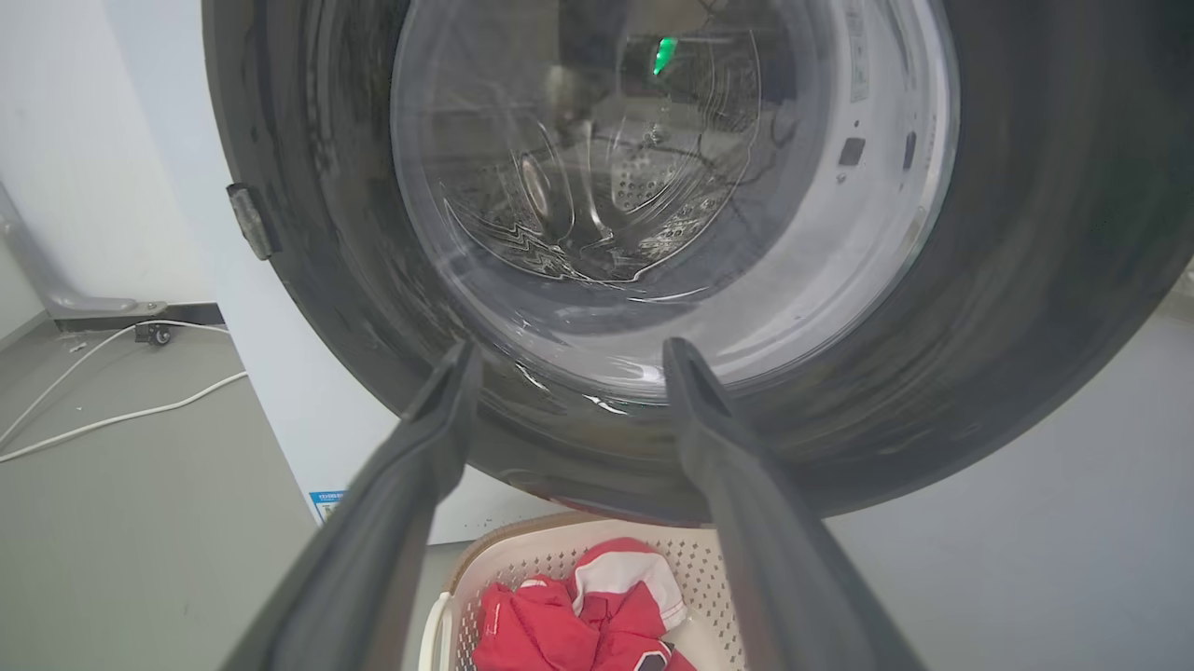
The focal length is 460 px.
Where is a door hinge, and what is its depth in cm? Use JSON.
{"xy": [249, 219], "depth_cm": 27.6}
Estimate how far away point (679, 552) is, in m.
0.482
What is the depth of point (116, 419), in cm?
72.2
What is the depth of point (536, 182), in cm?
35.1
